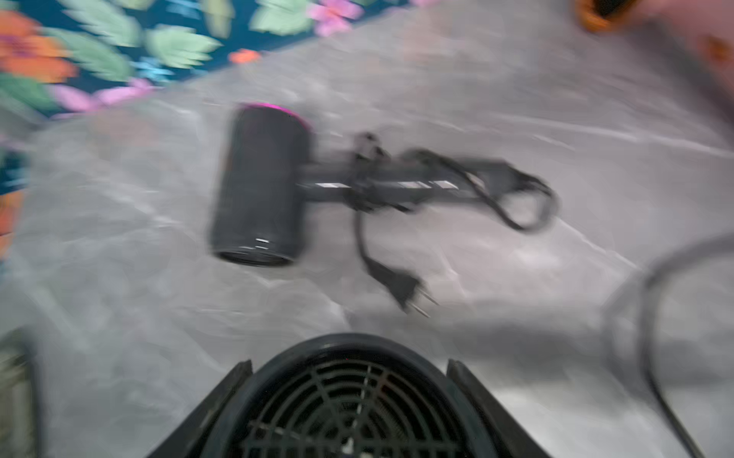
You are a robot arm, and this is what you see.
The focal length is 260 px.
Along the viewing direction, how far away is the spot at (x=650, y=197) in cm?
20.8
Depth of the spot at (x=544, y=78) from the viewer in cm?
25.8
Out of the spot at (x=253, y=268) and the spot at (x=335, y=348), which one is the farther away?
spot at (x=253, y=268)
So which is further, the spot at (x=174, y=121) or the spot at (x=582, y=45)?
spot at (x=174, y=121)
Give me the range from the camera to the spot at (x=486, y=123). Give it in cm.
25.2
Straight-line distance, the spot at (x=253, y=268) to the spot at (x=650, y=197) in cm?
34.2
